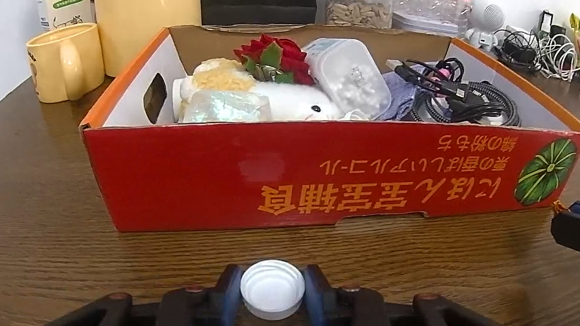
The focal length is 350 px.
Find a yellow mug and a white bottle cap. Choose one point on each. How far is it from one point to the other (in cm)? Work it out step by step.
Yellow mug: at (64, 63), depth ≈ 30.9 cm
White bottle cap: at (272, 293), depth ≈ 13.9 cm
Offset across the image ≈ 28.1 cm
Depth offset = 30.9 - 13.9 = 17.0 cm
Straight-line distance = √(offset across the image² + depth offset²) = √(28.1² + 17.0²) = 32.8 cm
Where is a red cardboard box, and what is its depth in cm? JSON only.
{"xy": [324, 174], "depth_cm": 18.0}
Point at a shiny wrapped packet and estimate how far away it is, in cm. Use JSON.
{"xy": [224, 108], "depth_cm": 18.8}
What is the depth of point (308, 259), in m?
0.188
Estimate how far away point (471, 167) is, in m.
0.186
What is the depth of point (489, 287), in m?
0.168
